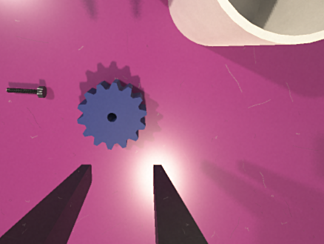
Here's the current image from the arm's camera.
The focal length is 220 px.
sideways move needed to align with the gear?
Left by 1.8 cm.
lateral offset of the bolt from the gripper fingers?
Left by 7.9 cm.
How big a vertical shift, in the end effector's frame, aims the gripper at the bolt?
Up by 2.2 cm.
